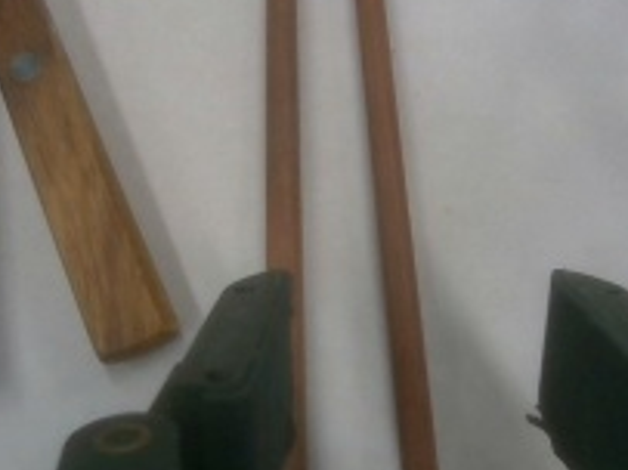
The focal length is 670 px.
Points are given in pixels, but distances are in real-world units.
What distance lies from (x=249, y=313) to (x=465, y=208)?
0.067 m

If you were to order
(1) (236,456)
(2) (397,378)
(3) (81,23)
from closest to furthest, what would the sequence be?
(1) (236,456) < (2) (397,378) < (3) (81,23)

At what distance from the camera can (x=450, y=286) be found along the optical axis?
0.136 meters

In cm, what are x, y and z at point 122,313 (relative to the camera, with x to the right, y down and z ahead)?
(-3.6, 1.5, 13.0)

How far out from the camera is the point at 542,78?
0.142m

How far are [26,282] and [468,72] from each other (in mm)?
103

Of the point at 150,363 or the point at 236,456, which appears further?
the point at 150,363

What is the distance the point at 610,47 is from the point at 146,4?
0.101 meters

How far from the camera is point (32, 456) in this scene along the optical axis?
137 mm

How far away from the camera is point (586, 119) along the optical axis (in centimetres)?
13.9

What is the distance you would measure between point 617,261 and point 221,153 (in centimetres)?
8.5

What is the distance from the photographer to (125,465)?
62mm

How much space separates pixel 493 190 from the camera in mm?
139

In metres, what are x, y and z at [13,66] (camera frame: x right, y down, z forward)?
(-0.059, -0.033, 0.140)

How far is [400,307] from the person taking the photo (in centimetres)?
13.4

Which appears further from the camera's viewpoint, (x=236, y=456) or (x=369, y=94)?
(x=369, y=94)

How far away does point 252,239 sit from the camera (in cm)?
14.1

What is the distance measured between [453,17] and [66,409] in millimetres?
116

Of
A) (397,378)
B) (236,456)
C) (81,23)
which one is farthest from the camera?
(81,23)

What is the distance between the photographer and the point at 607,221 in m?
0.135

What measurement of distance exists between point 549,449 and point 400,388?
32 millimetres

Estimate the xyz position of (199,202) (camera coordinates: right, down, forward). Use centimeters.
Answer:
(-2.4, -0.7, 14.4)
